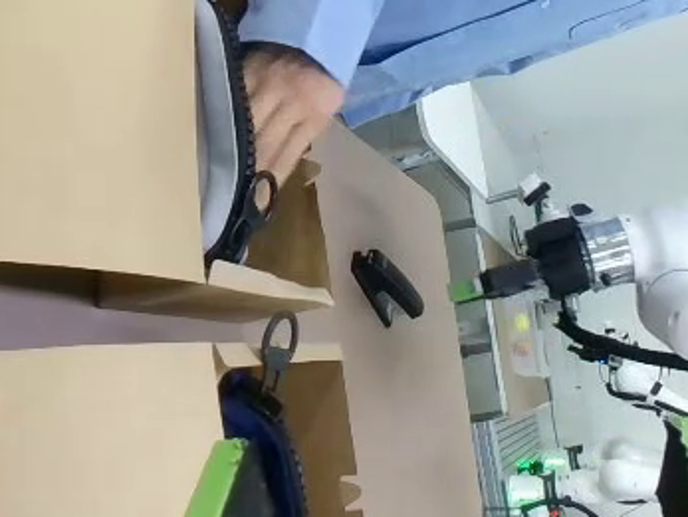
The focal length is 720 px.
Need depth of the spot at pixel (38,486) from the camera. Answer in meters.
around 0.289 meters
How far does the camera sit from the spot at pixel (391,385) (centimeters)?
around 88.6 centimeters
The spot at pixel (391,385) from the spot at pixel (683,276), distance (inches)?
around 14.9 inches
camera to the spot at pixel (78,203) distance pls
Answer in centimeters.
around 33.5 centimeters
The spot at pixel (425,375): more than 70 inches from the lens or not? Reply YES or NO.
NO
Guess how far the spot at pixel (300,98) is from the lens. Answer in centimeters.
around 53.4 centimeters
